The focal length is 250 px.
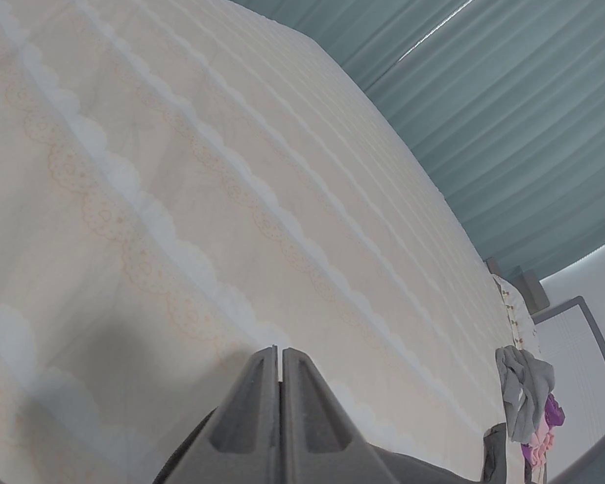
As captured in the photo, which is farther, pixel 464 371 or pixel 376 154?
pixel 376 154

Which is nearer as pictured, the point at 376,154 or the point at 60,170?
the point at 60,170

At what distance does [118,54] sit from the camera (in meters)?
0.130

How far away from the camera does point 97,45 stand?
0.119 metres

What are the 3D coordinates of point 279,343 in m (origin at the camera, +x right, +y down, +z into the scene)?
(-0.011, 0.054, 0.131)

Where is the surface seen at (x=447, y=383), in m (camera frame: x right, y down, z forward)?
(0.169, 0.165, 0.256)

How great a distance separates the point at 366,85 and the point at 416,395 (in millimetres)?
1363

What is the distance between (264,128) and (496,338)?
791mm

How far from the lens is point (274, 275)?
150mm

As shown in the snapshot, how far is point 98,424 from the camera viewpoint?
59 millimetres

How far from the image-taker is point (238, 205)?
0.154 metres

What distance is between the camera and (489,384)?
38.8cm

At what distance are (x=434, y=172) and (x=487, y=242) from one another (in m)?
0.650

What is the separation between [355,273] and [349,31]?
136.5 cm

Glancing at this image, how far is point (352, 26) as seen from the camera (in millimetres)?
1011

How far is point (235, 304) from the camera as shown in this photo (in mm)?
122

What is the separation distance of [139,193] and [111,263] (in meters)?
0.039

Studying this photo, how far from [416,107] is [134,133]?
1.395 meters

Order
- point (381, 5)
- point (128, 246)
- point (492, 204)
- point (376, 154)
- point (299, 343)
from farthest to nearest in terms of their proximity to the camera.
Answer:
point (492, 204), point (381, 5), point (376, 154), point (299, 343), point (128, 246)

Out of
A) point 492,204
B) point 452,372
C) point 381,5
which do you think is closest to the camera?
point 452,372

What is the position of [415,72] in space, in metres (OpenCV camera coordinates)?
(0.580, -0.830, 1.059)

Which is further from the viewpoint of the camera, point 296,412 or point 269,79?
point 269,79

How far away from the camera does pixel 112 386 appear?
6.9cm
